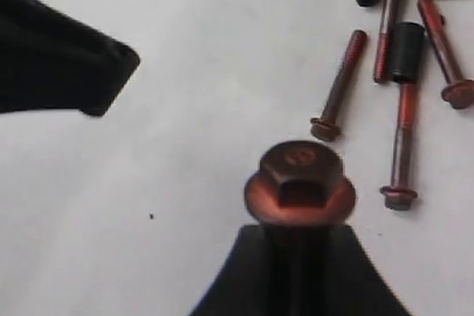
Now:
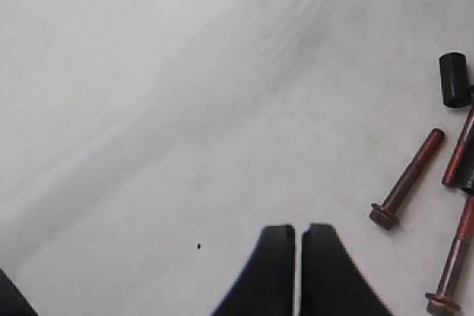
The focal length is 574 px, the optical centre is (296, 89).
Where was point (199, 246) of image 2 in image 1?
[151, 216]
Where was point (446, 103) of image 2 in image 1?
[360, 3]
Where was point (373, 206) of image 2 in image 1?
[313, 121]
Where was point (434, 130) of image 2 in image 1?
[355, 32]
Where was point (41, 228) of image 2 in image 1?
out of view
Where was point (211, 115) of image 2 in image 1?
[133, 85]
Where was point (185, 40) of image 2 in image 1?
[91, 20]
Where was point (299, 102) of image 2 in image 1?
[218, 46]
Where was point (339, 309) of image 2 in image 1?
on the gripper
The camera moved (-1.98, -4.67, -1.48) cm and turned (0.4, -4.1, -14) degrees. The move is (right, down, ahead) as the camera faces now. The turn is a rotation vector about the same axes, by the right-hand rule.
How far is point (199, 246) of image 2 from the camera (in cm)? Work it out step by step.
Match in image 1: (151, 216)
Lens distortion: small
With the camera's turn undone = (151, 216) rotated by (-0.4, 4.1, 14) degrees = (167, 185)
Disparity in y = 185 - 246 = -61 px
Pixels from centre = 185 - 89 = 96 px
Depth = (focal length * move down - pixels from centre * move ahead) / disparity = (574 * (-4.67) - 96 * (-1.48)) / (-61) = (-2680.58 - (-142.08)) / (-61) = -2538.5 / (-61) = 41.6 cm
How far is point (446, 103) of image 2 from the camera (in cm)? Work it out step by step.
Match in image 1: (360, 3)
Lens distortion: small
With the camera's turn undone = (360, 3) rotated by (-0.4, 4.1, 14) degrees = (420, 29)
Disparity in y = 29 - 103 = -74 px
Pixels from centre = 29 - 89 = -60 px
Depth = (focal length * move down - pixels from centre * move ahead) / disparity = (574 * (-4.67) - (-60) * (-1.48)) / (-74) = (-2680.58 - 88.8) / (-74) = -2769.38 / (-74) = 37.4 cm
